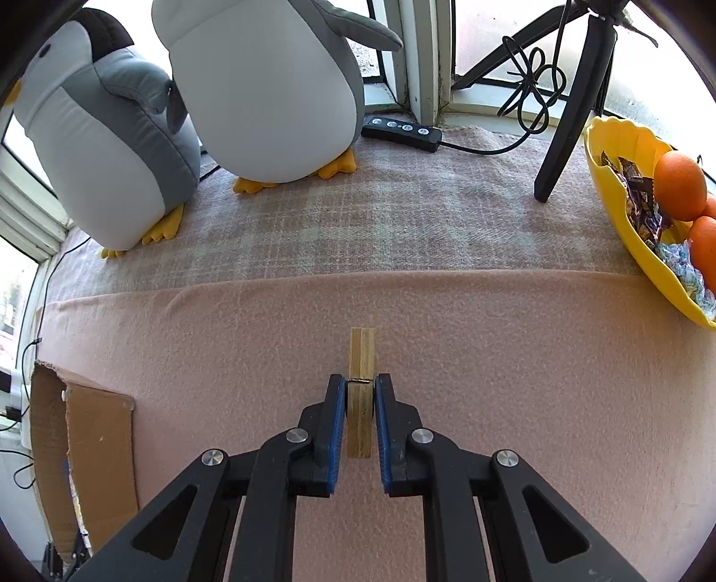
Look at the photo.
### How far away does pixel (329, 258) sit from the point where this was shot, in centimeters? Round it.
The distance from the camera to pixel (329, 258) is 17 centimeters.

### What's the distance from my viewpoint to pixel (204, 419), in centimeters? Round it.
In this image, the depth of pixel (204, 419) is roughly 15 centimeters.

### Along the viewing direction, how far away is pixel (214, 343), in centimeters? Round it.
As far as I can tell, pixel (214, 343) is 16 centimeters from the camera.

